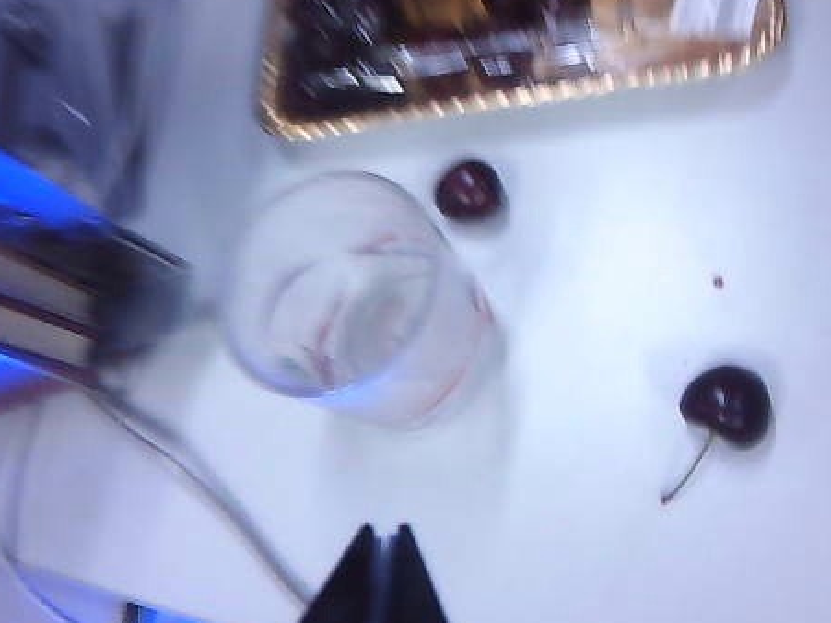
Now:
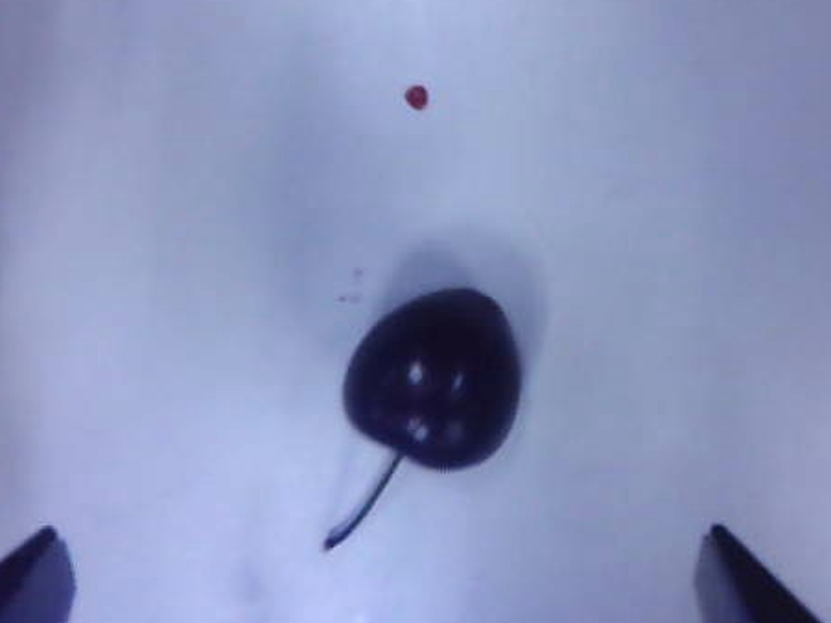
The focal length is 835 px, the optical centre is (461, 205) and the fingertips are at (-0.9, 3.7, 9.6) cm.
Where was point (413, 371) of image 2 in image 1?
[716, 393]
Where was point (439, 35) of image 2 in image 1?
[730, 256]
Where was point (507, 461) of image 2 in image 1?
[764, 455]
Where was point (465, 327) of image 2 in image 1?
[741, 378]
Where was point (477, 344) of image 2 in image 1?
[748, 386]
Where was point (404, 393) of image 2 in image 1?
[712, 403]
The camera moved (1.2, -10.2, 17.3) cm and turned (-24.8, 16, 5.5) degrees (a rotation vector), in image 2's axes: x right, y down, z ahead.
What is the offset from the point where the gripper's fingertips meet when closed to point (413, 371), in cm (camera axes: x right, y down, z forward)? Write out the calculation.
Same point in image 1: (716, 393)
Lens distortion: small
Without the rotation = (716, 393) rotated by (24.8, -16, -5.5) degrees = (471, 10)
Disparity in y = 10 - 371 = -361 px
Pixels from centre = 10 - 205 = -195 px
Depth = (focal length * move down - pixels from centre * move ahead) / disparity = (835 * (-10.2) - (-195) * 17.3) / (-361) = (-8517 - (-3373.5)) / (-361) = -5143.5 / (-361) = 14.2 cm
Right of the camera = (x - centre x) * depth / focal length = (413 - 461) * 14.2 / 835 = -0.8 cm
Down from the camera = (y - centre y) * depth / focal length = (371 - 205) * 14.2 / 835 = 2.8 cm
From the fingertips = (right, down, depth) - fingertips = (-0.8, 2.8, 14.2) - (-0.9, 3.7, 9.6) = (0.1, -0.9, 4.6) cm
Between the fingers? no
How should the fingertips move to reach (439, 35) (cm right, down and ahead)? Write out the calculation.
Same point in image 1: (730, 256)
Lens distortion: small
Without the rotation = (730, 256) rotated by (24.8, -16, -5.5) degrees = (481, -132)
Disparity in y = -132 - 35 = -167 px
Pixels from centre = -132 - 205 = -337 px
Depth = (focal length * move down - pixels from centre * move ahead) / disparity = (835 * (-10.2) - (-337) * 17.3) / (-167) = (-8517 - (-5830.1)) / (-167) = -2686.9 / (-167) = 16.1 cm
Right of the camera = (x - centre x) * depth / focal length = (439 - 461) * 16.1 / 835 = -0.4 cm
Down from the camera = (y - centre y) * depth / focal length = (35 - 205) * 16.1 / 835 = -3.3 cm
From the fingertips = (right, down, depth) - fingertips = (-0.4, -3.3, 16.1) - (-0.9, 3.7, 9.6) = (0.5, -7.0, 6.5) cm
Between the fingers? no
